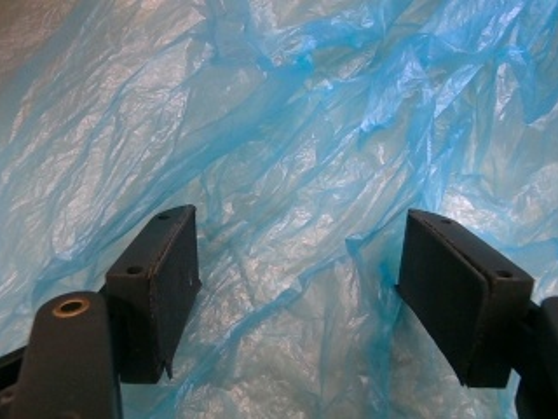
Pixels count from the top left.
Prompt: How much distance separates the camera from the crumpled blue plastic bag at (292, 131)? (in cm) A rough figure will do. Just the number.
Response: 14

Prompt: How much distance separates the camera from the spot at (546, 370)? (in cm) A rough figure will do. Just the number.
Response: 6

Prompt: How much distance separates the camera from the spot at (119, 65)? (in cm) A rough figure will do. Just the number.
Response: 15

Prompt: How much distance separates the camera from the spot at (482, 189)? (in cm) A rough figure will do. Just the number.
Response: 13

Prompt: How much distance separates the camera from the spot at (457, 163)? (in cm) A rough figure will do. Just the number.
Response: 14

